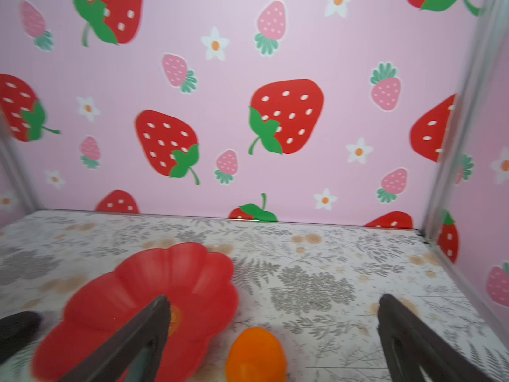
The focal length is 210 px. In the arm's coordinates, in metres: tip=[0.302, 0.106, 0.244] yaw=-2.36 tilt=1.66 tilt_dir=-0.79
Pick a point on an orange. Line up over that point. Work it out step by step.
Orange: pixel (257, 360)
Going straight down, the gripper lands: below the image
Gap right in the image ≈ -0.019 m
Gap up in the image ≈ 0.085 m
Image right, in the arm's axes = (cos(yaw), sin(yaw)) = (cos(-2.36), sin(-2.36)) = (-0.710, -0.704)
Image up, in the arm's axes = (-sin(yaw), cos(yaw)) = (0.704, -0.710)
Move = gap right × image right + gap up × image up = -0.019 × (-0.710, -0.704) + 0.085 × (0.704, -0.710) = (0.073, -0.047) m
Goal = tip + move = (0.302, 0.106) + (0.073, -0.047) = (0.375, 0.059) m
Length of the move = √(0.073² + (-0.047)²) = 0.087 m
Lined up before moving (within 0.02 m)? 0.087 ≥ 0.02, so no
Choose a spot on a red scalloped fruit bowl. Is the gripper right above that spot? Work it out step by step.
Red scalloped fruit bowl: pixel (181, 272)
Going straight down, the gripper lands: below the image
Gap right in the image ≈ -0.178 m
Gap up in the image ≈ 0.260 m
Image right, in the arm's axes = (cos(yaw), sin(yaw)) = (cos(-2.36), sin(-2.36)) = (-0.710, -0.704)
Image up, in the arm's axes = (-sin(yaw), cos(yaw)) = (0.704, -0.710)
Move = gap right × image right + gap up × image up = -0.178 × (-0.710, -0.704) + 0.260 × (0.704, -0.710) = (0.309, -0.059) m
Goal = tip + move = (0.302, 0.106) + (0.309, -0.059) = (0.611, 0.047) m
Length of the move = √(0.309² + (-0.059)²) = 0.315 m
Lined up (within 0.02 m)? 0.315 ≥ 0.02, so no
